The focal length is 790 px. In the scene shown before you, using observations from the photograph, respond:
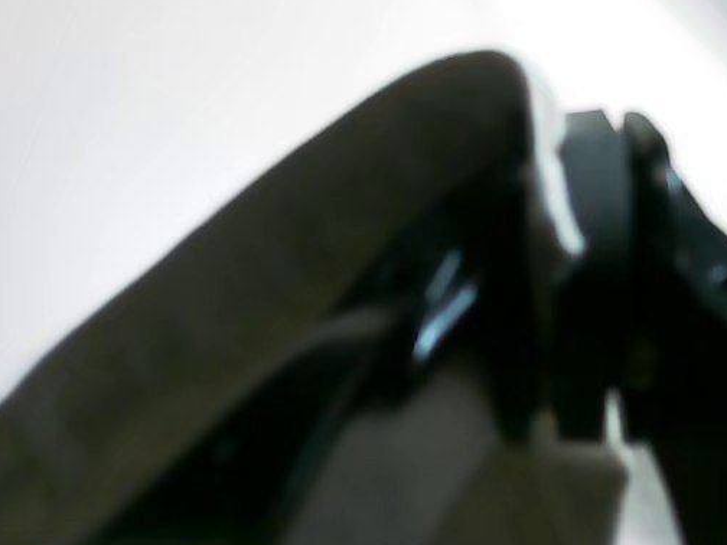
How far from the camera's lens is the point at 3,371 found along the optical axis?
0.283 m

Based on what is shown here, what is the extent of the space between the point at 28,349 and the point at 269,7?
190 mm

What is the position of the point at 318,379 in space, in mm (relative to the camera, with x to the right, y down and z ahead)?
(-3, 10, 75)

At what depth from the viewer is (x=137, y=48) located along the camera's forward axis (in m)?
0.350

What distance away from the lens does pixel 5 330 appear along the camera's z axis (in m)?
0.288

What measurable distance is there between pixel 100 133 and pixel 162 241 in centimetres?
4.9

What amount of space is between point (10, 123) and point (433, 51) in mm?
203

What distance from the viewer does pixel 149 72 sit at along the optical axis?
34.8 cm

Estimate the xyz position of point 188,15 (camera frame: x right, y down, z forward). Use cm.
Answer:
(-7.4, -11.4, 36.6)

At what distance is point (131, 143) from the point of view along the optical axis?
0.332 m

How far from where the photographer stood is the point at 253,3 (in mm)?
384

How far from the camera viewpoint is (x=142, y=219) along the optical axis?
320mm

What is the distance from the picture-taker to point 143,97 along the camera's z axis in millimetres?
341

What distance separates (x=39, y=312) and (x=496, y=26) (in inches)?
11.32

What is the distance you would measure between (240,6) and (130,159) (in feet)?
0.329

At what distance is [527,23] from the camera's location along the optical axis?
46.7 cm

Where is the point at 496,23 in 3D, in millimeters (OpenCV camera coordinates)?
(79, -148, 454)

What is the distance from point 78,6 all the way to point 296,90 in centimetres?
9.0
